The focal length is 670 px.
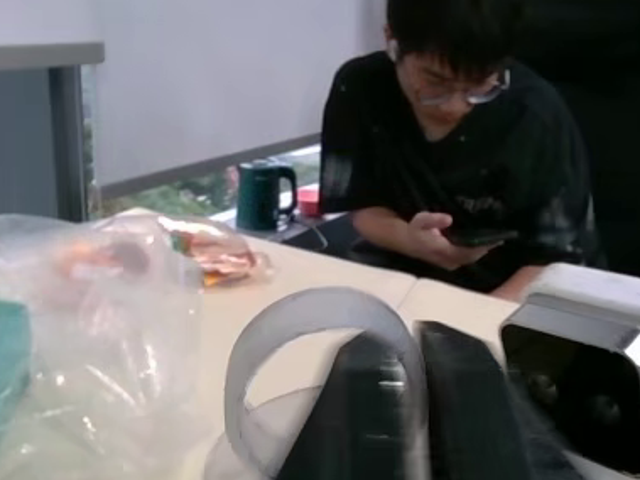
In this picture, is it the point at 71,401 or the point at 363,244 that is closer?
the point at 71,401

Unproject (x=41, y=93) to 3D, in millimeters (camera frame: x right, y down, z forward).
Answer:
(-415, -217, 1025)

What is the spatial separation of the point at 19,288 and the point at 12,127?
679 mm

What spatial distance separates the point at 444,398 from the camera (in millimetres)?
76

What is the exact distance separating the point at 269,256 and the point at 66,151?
1.503ft

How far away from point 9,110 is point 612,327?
1064 mm

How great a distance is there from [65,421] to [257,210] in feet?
4.033

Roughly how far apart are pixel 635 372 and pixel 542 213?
0.915 metres

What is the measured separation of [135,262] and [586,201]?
796mm

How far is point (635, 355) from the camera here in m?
0.150

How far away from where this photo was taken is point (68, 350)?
448 millimetres

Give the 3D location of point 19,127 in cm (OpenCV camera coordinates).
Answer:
(-45.9, -17.1, 104.7)

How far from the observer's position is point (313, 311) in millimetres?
101

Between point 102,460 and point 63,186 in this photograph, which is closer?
point 102,460

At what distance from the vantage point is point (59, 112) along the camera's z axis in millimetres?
1026

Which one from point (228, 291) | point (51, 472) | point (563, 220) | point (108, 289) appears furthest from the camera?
point (563, 220)

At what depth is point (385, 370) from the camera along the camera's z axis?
0.082m

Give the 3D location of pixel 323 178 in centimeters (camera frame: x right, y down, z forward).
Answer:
(0.5, -10.1, 112.8)

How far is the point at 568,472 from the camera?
0.219 ft

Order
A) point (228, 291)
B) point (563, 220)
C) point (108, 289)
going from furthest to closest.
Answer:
point (563, 220)
point (228, 291)
point (108, 289)

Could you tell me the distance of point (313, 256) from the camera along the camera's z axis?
0.779 metres

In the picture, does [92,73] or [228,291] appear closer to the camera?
[228,291]

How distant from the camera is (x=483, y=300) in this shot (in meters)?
0.724
